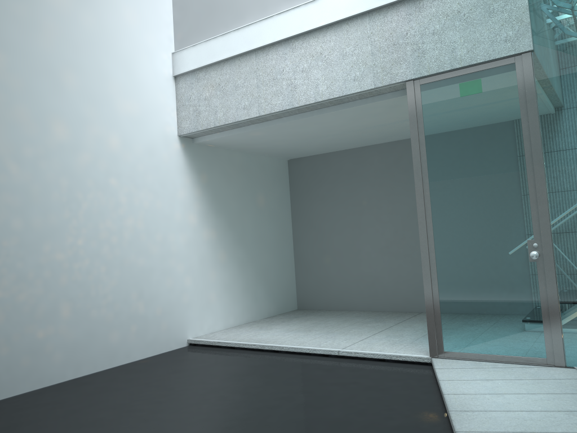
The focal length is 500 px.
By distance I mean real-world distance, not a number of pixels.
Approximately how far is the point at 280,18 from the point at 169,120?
153 centimetres

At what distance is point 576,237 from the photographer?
3.13m

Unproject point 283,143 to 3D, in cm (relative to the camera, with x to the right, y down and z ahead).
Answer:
(-6, -63, 563)

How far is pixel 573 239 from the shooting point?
10.3ft

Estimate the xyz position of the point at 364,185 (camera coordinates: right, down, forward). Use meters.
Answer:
(0.94, -0.16, 6.12)

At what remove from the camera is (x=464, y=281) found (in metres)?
3.50

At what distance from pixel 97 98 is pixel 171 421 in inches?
111

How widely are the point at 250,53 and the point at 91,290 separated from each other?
98.6 inches

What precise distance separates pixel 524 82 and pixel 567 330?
5.33 ft

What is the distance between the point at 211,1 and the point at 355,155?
2.48 m

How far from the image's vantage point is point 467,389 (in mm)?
2825

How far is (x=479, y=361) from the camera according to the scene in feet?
11.2

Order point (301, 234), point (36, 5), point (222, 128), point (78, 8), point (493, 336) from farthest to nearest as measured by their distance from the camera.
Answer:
point (301, 234) > point (222, 128) > point (78, 8) > point (36, 5) > point (493, 336)

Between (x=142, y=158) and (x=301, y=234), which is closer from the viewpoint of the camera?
(x=142, y=158)

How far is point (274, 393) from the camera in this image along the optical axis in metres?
3.18

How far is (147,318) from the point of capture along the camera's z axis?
4.56 metres

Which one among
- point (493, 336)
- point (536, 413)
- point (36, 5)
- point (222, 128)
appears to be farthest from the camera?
point (222, 128)

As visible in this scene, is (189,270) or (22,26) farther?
(189,270)

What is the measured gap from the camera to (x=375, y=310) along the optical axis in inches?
236

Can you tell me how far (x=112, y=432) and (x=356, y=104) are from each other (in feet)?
9.78

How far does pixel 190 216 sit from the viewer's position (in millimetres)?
5145

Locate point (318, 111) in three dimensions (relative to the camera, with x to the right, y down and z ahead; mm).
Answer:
(267, -773, 4425)
